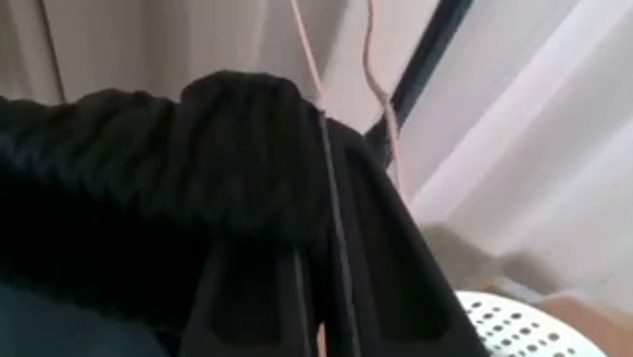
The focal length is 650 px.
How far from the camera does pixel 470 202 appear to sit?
1200 millimetres

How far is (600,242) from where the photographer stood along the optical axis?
1236mm

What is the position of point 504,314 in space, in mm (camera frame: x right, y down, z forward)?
(318, 230, 1141)

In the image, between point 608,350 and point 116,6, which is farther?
point 608,350

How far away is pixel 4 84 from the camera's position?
105.7 centimetres

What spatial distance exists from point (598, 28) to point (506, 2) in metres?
0.115

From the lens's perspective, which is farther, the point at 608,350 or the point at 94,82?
the point at 608,350

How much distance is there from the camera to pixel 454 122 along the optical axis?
95.8 centimetres

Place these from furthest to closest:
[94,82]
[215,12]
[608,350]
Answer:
[608,350]
[94,82]
[215,12]

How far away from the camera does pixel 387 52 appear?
0.852 meters

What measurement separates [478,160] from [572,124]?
16.6cm

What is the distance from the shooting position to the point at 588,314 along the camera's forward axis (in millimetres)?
1506

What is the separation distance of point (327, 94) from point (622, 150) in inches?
16.87

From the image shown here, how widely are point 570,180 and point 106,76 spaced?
0.736 meters

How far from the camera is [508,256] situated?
1.335m

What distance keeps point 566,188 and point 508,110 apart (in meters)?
0.229

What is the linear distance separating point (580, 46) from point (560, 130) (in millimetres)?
178

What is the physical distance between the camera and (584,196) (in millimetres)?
1093

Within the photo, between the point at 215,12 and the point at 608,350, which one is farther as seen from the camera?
the point at 608,350

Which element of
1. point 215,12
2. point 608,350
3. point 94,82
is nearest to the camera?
point 215,12

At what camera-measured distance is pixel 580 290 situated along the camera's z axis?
4.750 ft

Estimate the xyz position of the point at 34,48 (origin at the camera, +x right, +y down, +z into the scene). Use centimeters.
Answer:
(-39.3, -18.1, 86.9)

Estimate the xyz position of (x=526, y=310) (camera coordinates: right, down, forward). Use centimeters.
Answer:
(34.5, 21.7, 111.2)
